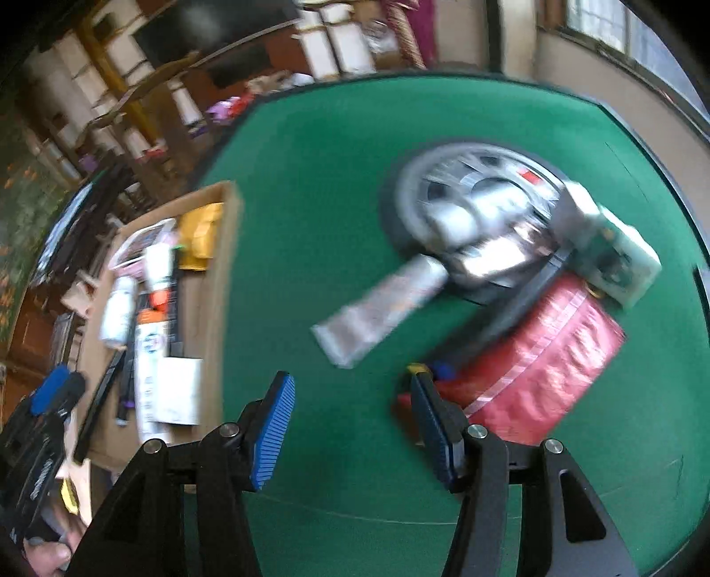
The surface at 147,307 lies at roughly 21.8 centimetres from the camera.
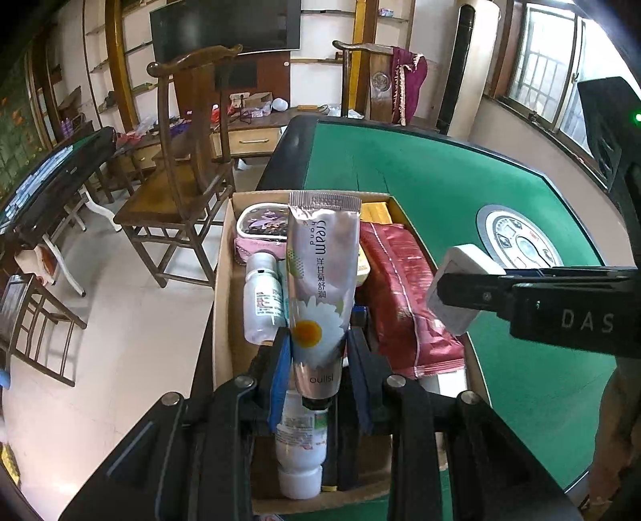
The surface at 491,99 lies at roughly 126.4 centimetres from the camera.
